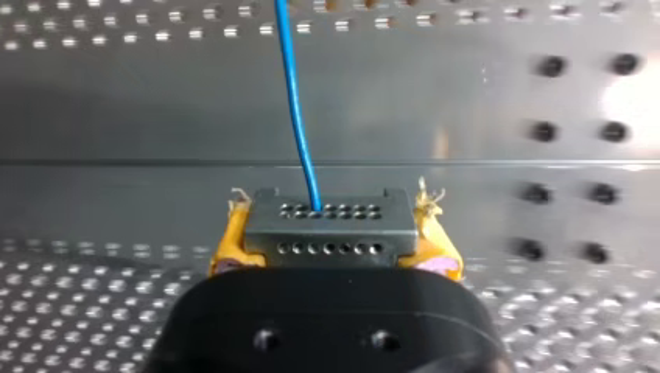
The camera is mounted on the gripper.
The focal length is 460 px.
Looking through the camera, the grey multi-hole connector block at x=327, y=229 is about 11.8 cm away.
Pixel x=385, y=291 appears at a camera distance of 8.2 cm.
The camera is separated from pixel x=452, y=313 by 7.8 cm.
